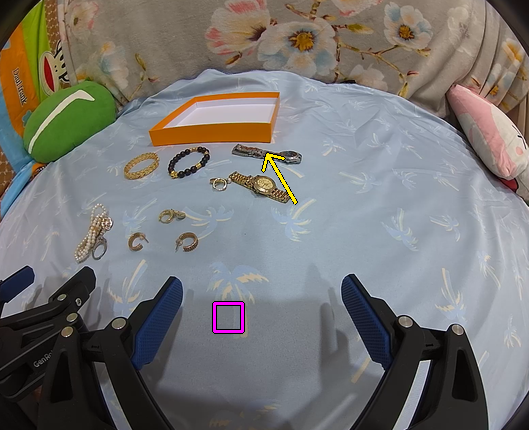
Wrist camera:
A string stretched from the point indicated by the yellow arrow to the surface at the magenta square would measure 7.9 inches.
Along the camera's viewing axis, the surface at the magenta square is 4.9 inches out.
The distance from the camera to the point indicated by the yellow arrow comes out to 10.3 inches.
